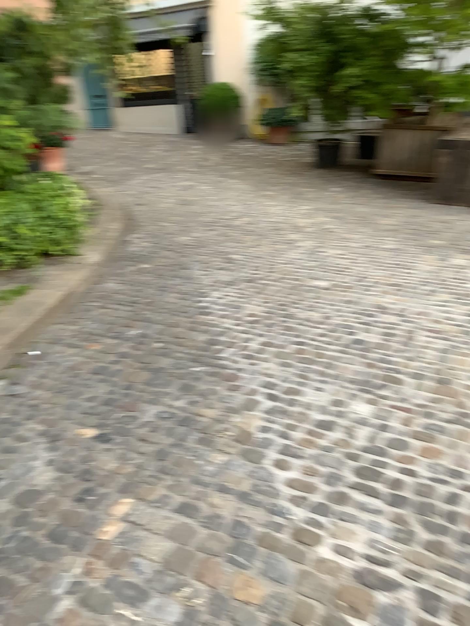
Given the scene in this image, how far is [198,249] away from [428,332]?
7.72 feet

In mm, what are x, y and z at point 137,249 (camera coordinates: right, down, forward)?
(-935, -585, 4945)

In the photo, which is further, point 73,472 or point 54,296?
point 54,296

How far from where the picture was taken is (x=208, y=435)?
239cm

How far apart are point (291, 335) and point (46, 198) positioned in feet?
8.31

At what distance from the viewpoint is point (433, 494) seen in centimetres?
201

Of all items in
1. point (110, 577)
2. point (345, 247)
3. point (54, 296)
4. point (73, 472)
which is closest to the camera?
point (110, 577)

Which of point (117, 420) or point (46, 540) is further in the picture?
point (117, 420)

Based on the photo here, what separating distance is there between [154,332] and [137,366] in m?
0.43

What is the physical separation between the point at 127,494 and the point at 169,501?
0.18 metres

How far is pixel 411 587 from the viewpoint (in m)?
1.64

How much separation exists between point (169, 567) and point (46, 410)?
1.26 meters

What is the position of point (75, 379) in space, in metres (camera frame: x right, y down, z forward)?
(-0.91, 0.39, 2.96)

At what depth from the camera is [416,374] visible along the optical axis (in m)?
2.80

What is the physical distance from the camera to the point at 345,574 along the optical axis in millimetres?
1694

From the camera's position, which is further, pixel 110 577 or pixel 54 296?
pixel 54 296

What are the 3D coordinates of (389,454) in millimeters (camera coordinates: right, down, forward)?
(651, 611, 2219)

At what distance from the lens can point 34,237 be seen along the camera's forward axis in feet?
13.6

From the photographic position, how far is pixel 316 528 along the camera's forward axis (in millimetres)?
1873

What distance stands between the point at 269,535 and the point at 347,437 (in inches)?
25.8

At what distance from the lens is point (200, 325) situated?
11.4ft

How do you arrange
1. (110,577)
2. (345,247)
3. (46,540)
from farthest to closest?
1. (345,247)
2. (46,540)
3. (110,577)

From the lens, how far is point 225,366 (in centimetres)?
295
